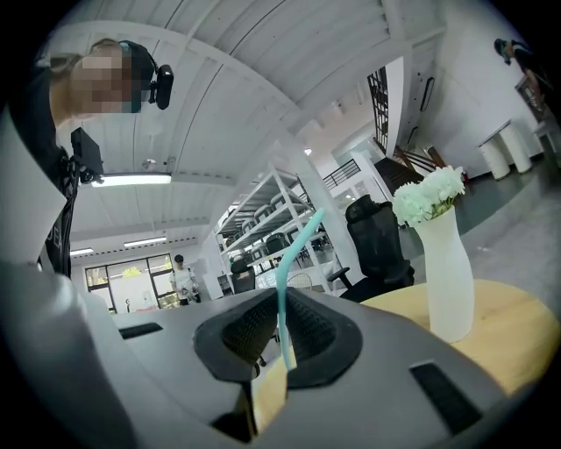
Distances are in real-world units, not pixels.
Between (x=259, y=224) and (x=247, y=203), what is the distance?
1.405 feet

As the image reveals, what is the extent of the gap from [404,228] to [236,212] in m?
3.604

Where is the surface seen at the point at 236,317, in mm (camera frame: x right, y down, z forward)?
(-27, 54, 65)

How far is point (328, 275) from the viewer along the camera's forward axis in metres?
1.287

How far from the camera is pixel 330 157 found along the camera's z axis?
6402mm

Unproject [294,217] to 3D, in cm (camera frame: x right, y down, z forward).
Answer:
(13.0, -7.1, 131.2)

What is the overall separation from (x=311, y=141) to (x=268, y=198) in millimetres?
6312

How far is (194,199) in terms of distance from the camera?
9.025ft

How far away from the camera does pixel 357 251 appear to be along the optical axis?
114.6cm

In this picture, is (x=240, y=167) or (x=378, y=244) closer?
(x=378, y=244)

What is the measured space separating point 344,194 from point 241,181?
5.496 metres

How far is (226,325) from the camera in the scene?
60mm

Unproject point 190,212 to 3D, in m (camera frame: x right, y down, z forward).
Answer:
(-2.459, -0.310, 3.148)

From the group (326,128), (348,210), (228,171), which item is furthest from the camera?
(326,128)

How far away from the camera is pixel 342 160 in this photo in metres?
6.243

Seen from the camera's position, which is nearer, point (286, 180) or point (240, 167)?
point (286, 180)

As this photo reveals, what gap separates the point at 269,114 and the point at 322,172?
5760 mm

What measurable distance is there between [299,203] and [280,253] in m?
0.642

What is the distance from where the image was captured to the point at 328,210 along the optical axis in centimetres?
154.5

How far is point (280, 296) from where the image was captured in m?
0.102

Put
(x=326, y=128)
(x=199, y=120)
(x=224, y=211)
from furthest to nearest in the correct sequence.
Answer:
(x=326, y=128)
(x=224, y=211)
(x=199, y=120)

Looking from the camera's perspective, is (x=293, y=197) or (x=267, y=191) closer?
(x=293, y=197)

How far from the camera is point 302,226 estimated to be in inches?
50.71
